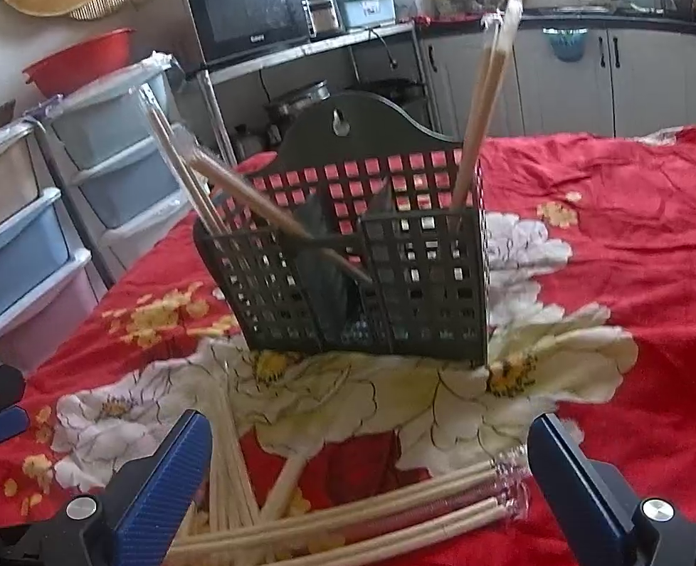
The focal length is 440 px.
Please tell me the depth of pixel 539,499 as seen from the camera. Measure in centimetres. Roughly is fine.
about 17 cm
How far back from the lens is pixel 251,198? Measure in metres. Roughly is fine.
about 0.22 m
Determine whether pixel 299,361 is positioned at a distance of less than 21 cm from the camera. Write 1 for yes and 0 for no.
0
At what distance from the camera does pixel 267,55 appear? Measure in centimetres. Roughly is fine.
about 110 cm
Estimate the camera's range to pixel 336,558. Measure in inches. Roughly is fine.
about 7 in
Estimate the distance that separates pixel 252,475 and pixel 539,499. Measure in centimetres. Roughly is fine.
about 15 cm
